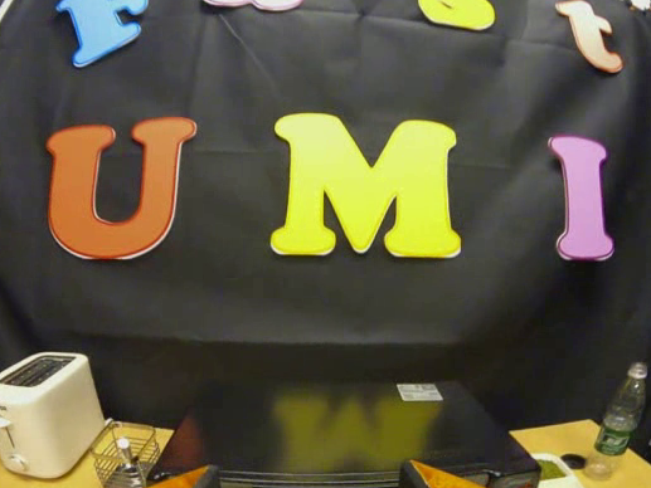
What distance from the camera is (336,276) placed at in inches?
26.29

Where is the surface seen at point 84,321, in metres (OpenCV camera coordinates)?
(-0.436, 0.146, 0.621)

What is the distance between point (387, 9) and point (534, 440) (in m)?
0.979

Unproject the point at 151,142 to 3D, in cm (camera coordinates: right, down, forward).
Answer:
(-30.5, -21.4, 65.1)

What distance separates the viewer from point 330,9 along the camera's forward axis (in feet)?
2.260

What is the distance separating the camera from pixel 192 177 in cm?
65.8

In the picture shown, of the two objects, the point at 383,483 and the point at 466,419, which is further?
the point at 466,419

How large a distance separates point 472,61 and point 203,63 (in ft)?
1.736

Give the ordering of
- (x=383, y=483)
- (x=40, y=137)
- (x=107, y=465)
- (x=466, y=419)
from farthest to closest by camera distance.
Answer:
(x=40, y=137), (x=107, y=465), (x=466, y=419), (x=383, y=483)

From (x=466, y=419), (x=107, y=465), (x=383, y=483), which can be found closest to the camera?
(x=383, y=483)

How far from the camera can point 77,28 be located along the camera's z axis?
62.7 centimetres

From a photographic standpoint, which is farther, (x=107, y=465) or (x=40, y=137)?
(x=40, y=137)

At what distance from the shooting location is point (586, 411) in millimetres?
687

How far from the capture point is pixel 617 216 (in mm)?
698

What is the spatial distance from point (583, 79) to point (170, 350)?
108.3 cm

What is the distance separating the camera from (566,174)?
0.683 metres

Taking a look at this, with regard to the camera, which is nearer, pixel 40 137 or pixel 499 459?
pixel 499 459

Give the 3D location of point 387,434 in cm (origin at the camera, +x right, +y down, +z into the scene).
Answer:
(5.7, 19.1, 31.8)

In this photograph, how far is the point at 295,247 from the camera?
0.667 meters

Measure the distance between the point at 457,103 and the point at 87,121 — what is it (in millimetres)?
704

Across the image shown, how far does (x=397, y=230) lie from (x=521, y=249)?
0.240 m

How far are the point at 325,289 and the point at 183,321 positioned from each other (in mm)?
250

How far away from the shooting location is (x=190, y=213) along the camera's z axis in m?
0.655
